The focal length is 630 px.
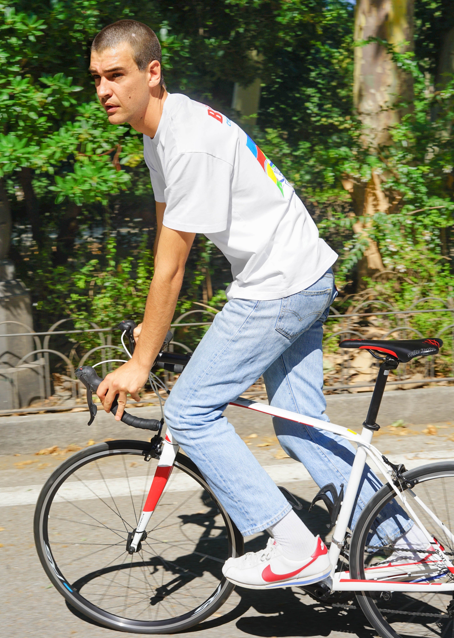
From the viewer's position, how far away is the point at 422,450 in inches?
169

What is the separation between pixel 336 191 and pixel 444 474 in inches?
170

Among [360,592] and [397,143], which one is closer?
[360,592]

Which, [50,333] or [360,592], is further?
[50,333]

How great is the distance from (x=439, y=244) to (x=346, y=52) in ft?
8.07

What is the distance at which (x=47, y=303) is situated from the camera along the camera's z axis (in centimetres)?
581

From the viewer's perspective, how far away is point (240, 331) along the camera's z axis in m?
2.18

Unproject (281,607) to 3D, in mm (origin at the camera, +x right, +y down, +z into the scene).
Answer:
(231, 1224, 2672)

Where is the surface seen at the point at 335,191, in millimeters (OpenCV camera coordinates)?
(1051, -1242, 6109)

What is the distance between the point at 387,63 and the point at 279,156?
4.66ft

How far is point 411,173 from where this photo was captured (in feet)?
19.5

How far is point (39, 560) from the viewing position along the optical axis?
9.91 feet

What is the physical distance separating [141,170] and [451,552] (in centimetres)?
441

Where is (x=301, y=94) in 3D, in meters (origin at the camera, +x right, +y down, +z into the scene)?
(0.90, -2.72, 7.61)

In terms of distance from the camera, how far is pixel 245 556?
7.85 feet

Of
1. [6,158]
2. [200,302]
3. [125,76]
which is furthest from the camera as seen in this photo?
[200,302]

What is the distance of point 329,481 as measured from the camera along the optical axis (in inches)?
99.2

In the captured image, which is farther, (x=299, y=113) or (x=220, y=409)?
(x=299, y=113)

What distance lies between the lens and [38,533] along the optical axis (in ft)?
8.37

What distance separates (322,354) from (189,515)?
1.13 meters

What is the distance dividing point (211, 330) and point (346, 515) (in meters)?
0.86

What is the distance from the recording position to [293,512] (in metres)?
2.31

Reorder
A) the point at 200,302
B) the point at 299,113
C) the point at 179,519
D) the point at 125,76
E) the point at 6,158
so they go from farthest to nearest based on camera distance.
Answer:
1. the point at 299,113
2. the point at 200,302
3. the point at 6,158
4. the point at 179,519
5. the point at 125,76
